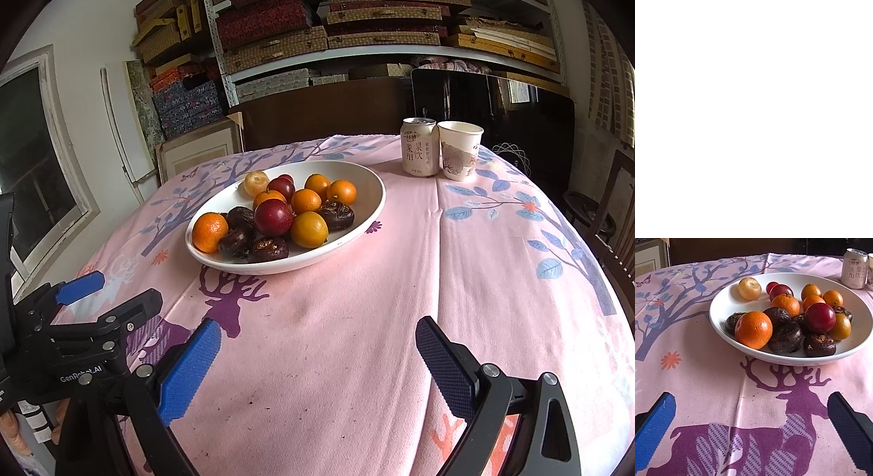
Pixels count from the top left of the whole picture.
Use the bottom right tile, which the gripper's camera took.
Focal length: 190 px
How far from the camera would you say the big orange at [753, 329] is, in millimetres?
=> I'd estimate 202 mm.
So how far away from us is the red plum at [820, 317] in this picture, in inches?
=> 8.2 in from the camera.
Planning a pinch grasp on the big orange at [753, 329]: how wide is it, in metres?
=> My estimate is 0.041 m.
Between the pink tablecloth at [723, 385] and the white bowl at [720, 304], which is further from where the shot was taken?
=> The white bowl, I'd say.
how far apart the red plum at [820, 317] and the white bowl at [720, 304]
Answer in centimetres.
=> approx 16.3 cm
